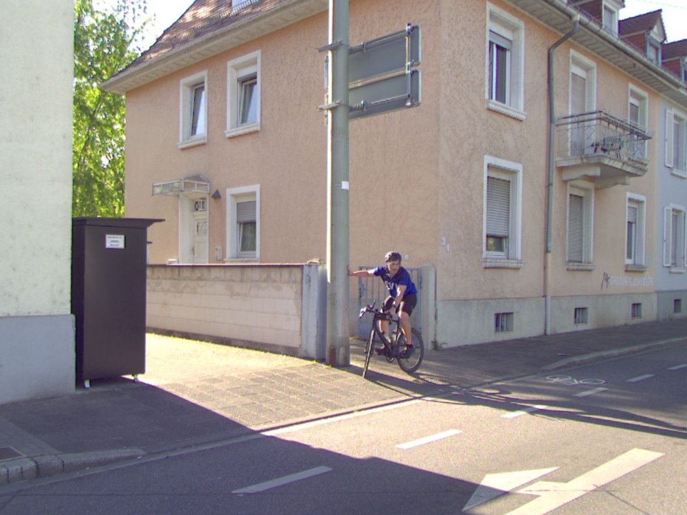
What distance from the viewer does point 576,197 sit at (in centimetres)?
1798

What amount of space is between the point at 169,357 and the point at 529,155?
32.2ft

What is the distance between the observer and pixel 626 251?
2021 centimetres

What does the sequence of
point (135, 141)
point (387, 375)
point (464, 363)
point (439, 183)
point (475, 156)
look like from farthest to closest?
point (135, 141) > point (475, 156) > point (439, 183) > point (464, 363) > point (387, 375)

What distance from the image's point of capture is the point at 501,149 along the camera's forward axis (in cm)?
1440

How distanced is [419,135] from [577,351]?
4.89 m

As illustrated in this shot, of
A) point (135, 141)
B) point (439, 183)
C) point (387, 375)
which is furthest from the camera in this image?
point (135, 141)

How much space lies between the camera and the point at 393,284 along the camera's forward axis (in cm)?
975

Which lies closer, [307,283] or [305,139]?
[307,283]

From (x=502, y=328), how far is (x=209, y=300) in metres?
6.56

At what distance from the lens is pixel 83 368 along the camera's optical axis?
6.97m

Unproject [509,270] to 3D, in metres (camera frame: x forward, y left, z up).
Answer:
(14.80, -3.55, -0.27)

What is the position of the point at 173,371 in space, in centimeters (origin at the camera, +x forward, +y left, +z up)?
(819, 227, -147)

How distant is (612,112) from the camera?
760 inches

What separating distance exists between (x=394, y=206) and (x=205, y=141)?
6.64 metres

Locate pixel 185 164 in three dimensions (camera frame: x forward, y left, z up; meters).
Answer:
(17.95, 4.60, 2.62)

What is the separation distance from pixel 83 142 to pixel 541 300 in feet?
71.3

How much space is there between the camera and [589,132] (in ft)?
60.9

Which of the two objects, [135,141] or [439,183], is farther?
[135,141]

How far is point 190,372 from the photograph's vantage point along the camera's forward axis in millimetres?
8098

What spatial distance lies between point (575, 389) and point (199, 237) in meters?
11.7

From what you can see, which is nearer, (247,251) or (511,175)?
(511,175)

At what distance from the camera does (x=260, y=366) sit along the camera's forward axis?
8929 mm
